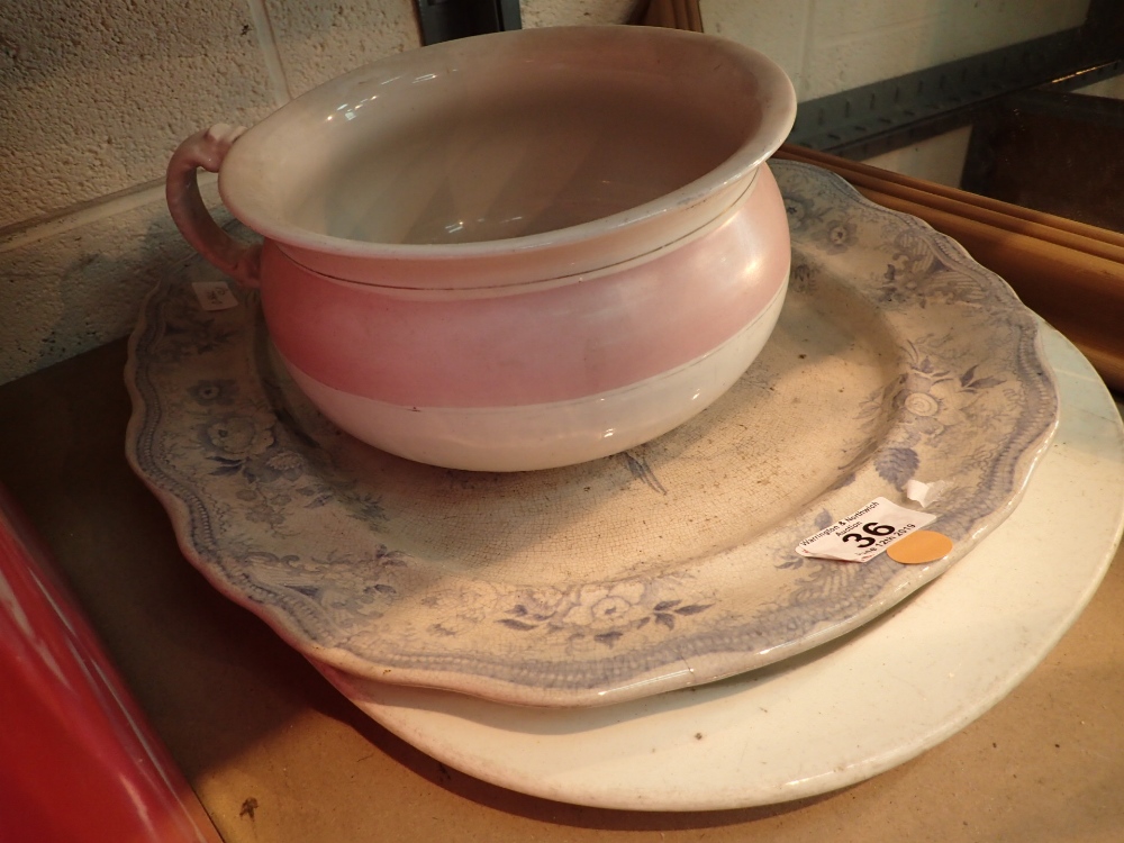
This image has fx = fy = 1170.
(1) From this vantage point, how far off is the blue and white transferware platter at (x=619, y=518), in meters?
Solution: The depth is 0.508 meters.
